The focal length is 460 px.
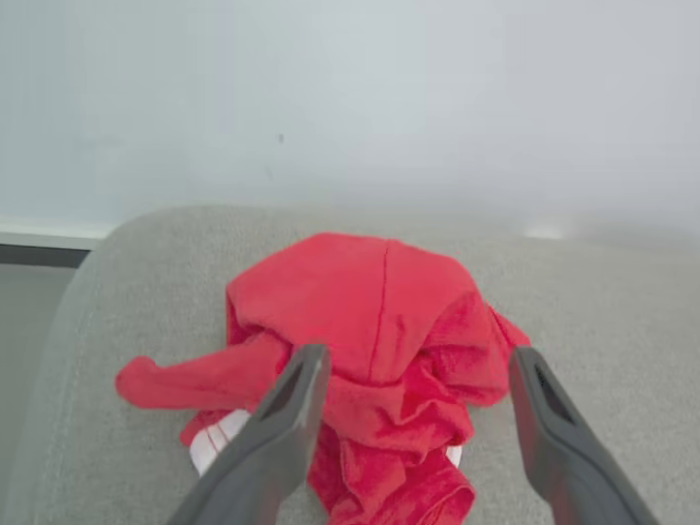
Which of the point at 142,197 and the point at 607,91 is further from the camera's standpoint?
the point at 142,197

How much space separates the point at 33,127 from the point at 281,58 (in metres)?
0.251

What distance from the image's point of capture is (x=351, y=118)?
50.5 cm

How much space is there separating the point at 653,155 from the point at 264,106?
0.455m

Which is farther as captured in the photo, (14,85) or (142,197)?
(142,197)

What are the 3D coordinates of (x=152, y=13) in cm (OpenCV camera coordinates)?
(-16.0, -20.3, 43.4)

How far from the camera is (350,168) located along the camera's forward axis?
550mm

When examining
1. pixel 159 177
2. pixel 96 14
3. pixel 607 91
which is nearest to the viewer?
pixel 96 14

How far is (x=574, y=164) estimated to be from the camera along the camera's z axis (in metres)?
0.546

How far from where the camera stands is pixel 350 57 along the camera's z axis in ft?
1.513

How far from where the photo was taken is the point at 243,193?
56.8 cm

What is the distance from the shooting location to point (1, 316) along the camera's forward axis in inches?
23.96

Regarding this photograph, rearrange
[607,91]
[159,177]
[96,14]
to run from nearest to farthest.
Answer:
[96,14]
[607,91]
[159,177]

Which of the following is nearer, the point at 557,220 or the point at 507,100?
the point at 507,100

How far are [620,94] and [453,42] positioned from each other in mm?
197

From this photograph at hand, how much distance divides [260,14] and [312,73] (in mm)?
63

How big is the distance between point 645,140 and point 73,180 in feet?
2.115

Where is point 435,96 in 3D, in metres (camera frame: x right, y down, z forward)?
(0.087, -0.168, 0.487)

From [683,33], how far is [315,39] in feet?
1.187

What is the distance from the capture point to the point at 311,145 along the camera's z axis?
0.527m

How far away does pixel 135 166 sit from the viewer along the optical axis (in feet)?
1.774

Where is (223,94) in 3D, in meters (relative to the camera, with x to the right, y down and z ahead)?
(-0.117, -0.156, 0.484)

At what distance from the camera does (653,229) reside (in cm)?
61.9
